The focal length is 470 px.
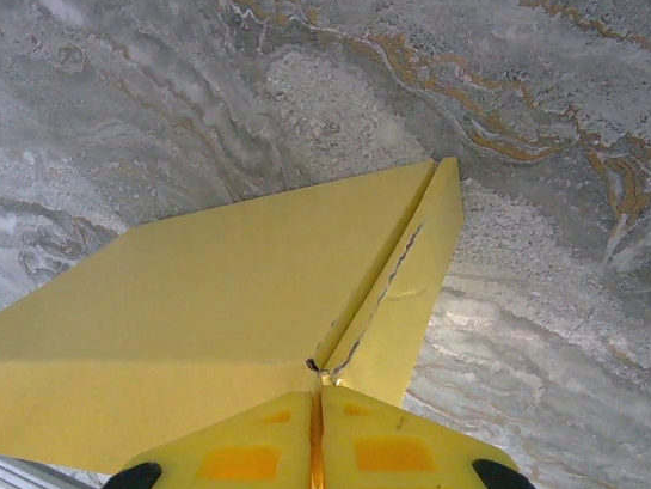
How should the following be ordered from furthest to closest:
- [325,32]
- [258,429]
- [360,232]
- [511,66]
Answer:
[325,32]
[511,66]
[360,232]
[258,429]

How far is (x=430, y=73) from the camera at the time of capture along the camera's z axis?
0.19 metres

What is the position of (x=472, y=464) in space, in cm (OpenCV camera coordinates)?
(2.0, 3.0, 6.3)

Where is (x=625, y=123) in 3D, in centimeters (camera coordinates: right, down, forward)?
(10.7, -4.3, 16.8)

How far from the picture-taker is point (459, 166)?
7.81 inches

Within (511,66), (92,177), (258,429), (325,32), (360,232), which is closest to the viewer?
(258,429)

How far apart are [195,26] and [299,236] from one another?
0.13 m

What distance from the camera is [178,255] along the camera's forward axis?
0.657 feet

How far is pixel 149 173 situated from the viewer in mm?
276

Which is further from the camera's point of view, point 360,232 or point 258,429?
point 360,232

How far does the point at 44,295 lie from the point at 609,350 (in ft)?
0.83

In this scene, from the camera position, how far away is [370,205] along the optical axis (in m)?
0.17

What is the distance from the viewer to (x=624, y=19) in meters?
0.16

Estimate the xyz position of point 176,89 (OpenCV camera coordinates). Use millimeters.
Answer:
(-79, -82, 243)

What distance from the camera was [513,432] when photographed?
9.53 inches

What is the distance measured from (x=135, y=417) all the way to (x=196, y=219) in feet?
0.48

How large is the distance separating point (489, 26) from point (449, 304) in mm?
123

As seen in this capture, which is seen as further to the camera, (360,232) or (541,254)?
(541,254)

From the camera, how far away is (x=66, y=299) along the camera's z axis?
0.20m

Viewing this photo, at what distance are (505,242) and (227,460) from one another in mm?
165

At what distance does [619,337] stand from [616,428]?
0.161 ft

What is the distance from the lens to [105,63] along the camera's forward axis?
0.26 meters
